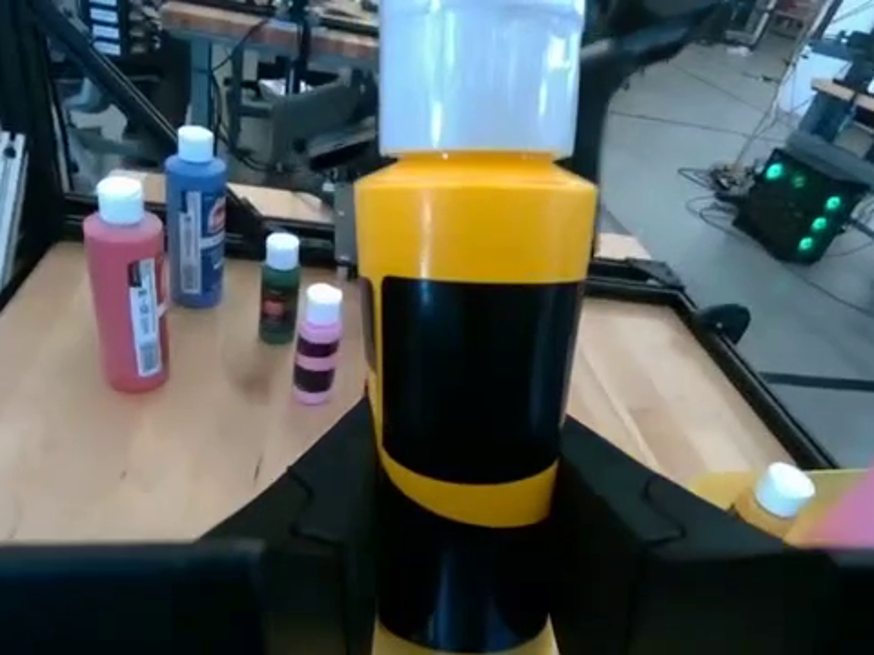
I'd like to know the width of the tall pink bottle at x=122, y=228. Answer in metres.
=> 0.045 m
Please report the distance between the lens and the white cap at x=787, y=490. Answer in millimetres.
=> 363 mm
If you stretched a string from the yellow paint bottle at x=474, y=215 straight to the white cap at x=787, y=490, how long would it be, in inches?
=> 15.5 in
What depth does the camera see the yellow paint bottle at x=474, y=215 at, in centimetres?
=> 6.8 cm
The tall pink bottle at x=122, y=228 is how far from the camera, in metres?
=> 0.389 m
